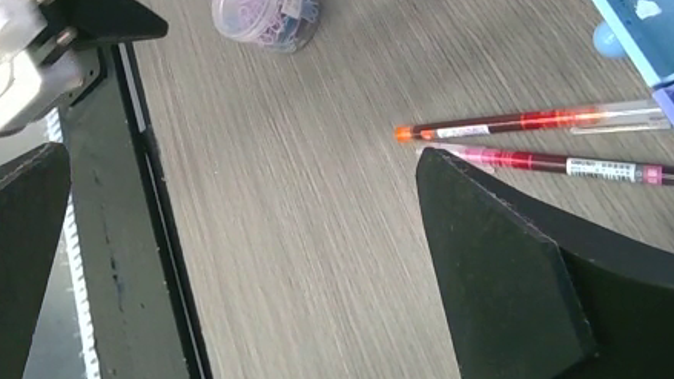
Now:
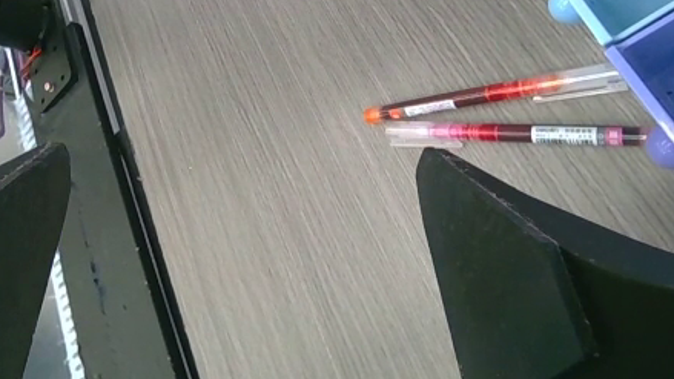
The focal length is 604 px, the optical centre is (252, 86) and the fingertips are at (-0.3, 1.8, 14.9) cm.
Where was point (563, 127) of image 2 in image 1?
[600, 161]
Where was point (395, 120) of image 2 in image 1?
[426, 141]
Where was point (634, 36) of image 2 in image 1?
out of view
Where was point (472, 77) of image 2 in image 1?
[507, 103]
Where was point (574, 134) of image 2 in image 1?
[611, 169]
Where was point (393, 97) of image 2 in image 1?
[426, 117]
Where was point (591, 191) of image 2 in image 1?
[625, 227]
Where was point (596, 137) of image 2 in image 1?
[634, 174]
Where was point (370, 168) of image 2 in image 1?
[398, 186]
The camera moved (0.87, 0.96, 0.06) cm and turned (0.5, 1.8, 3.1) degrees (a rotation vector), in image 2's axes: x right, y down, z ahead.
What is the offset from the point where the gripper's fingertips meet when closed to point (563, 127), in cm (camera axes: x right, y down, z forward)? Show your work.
Match in image 1: (600, 161)
Lens distortion: small
With the camera's turn undone = (600, 161) rotated by (-0.5, -1.8, -3.1) degrees = (579, 147)
Shift in y = 147 − 127 = 20 px
Pixels from centre = 147 − 86 = 61 px
Depth = (focal length × move down − pixels from centre × move ahead) / shift = (604 × 0.96 − 61 × 0.06) / 20 = (579.84 − 3.66) / 20 = 576.18 / 20 = 28.8 cm
Right of the camera ≈ 15.0 cm
Down from the camera ≈ 1.9 cm
Offset = (right, down, depth) − fingertips = (15.0, 1.9, 28.8) − (-0.3, 1.8, 14.9) = (15.3, 0.1, 13.9) cm
If I closed now, would that point be between the fingertips? no
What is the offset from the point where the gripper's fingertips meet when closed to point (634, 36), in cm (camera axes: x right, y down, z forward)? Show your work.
Match in image 1: out of view, so can't triangulate
Estimated depth ≈ 22.2 cm
Right of the camera ≈ 14.2 cm
Down from the camera ≈ -1.9 cm
Offset = (right, down, depth) − fingertips = (14.2, -1.9, 22.2) − (-0.3, 1.8, 14.9) = (14.5, -3.7, 7.3) cm
If I closed now, would that point be between the fingertips? no
